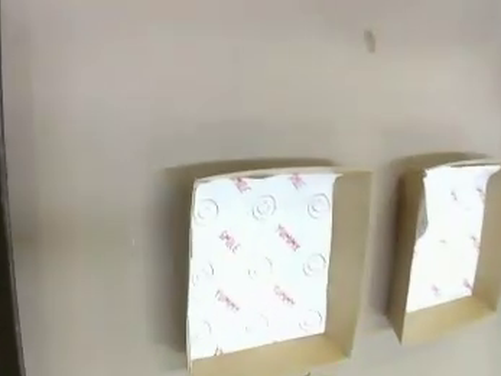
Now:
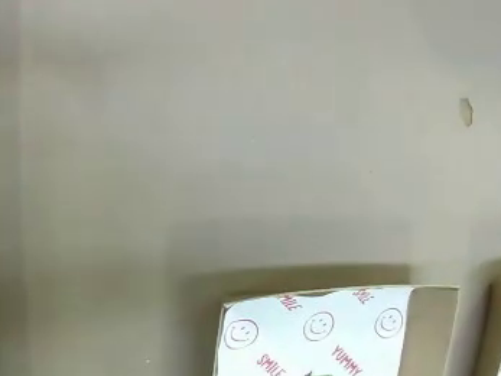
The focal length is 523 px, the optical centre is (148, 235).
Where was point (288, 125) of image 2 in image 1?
[232, 50]
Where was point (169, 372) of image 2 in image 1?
[151, 248]
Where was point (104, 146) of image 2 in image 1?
[96, 68]
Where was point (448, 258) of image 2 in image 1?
[362, 154]
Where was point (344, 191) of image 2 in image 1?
[277, 101]
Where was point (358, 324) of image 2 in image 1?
[295, 206]
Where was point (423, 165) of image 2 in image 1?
[337, 81]
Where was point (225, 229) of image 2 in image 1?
[189, 130]
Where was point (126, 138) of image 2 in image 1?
[112, 61]
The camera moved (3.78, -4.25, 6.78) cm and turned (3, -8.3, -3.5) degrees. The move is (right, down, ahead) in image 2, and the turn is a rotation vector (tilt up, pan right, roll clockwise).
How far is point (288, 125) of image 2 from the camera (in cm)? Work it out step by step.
Match in image 1: (232, 50)
Lens distortion: too large to triangulate
Depth by eye ≈ 23.8 cm
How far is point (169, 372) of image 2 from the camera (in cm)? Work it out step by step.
Match in image 1: (151, 248)
Lens distortion: small
Without the rotation = (151, 248) rotated by (-3, 8.3, 3.5) degrees = (226, 278)
Disparity in y = 278 − 372 = -94 px
Pixels from centre = 278 − 235 = 43 px
Depth = (focal length × move down − pixels from centre × move ahead) / disparity = (523 × (-4.25) − 43 × 6.78) / (-94) = (-2222.75 − 291.54) / (-94) = -2514.29 / (-94) = 26.7 cm
